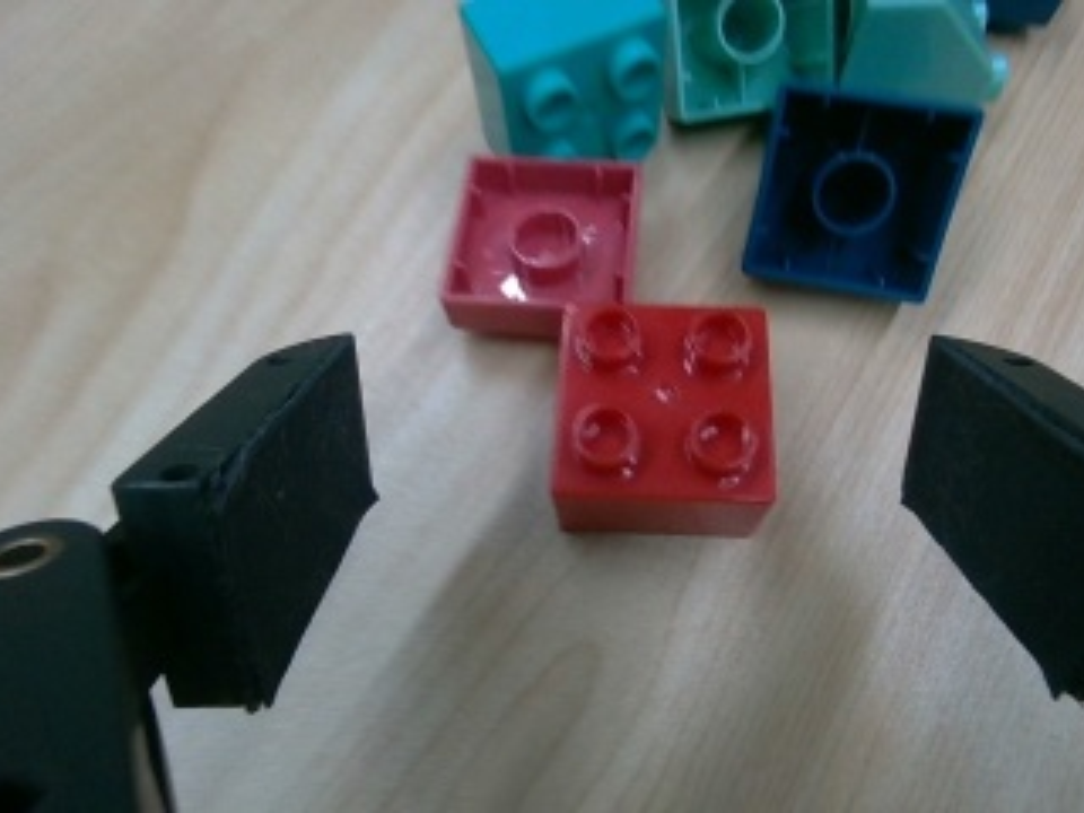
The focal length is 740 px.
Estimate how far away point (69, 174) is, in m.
0.16
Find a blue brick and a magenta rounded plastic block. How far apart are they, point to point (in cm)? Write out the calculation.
Blue brick: pixel (868, 157), depth ≈ 12.0 cm
Magenta rounded plastic block: pixel (543, 245), depth ≈ 13.2 cm
Offset in the image plane ≈ 5.5 cm
Depth offset = 13.2 − 12.0 = 1.2 cm
Total distance = √(offset in the image plane² + depth offset²) = √(5.5² + 1.2²) = 5.6 cm
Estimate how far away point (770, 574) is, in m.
0.12
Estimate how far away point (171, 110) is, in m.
0.16
